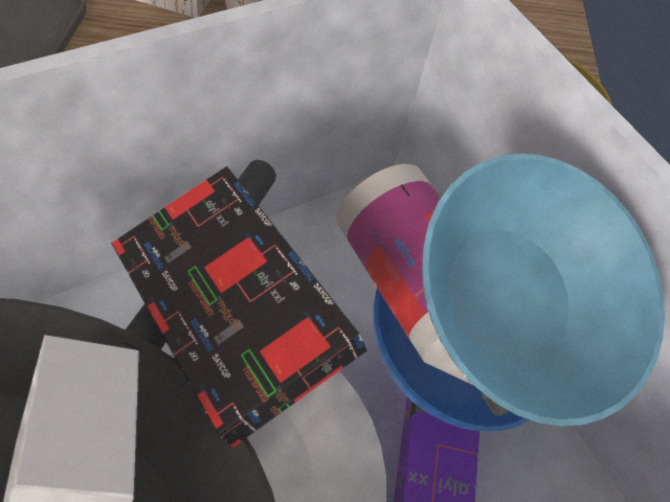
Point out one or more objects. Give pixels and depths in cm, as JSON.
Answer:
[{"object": "bowl", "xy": [543, 290], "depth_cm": 36.8}, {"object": "box", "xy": [77, 426], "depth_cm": 23.9}]

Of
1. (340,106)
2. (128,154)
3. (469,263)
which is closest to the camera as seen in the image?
(469,263)

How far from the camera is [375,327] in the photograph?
1.358 feet

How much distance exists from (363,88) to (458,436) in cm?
25.9

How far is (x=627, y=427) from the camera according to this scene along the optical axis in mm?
445

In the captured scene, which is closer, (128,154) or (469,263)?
(469,263)

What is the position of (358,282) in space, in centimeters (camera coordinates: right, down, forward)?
(2.0, 2.7, 54.5)

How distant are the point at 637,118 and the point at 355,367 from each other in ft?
5.769

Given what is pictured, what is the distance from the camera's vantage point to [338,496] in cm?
42.6

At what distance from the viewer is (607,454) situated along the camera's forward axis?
47.5cm

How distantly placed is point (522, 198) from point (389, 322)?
0.138 metres

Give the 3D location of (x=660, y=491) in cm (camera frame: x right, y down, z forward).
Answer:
(21.3, 15.8, 43.9)

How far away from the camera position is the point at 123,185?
1.458ft

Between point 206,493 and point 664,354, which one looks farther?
point 664,354

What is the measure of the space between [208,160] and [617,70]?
192.6cm

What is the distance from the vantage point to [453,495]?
0.425m

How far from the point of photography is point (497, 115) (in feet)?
1.472

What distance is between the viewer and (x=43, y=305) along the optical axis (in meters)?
0.316
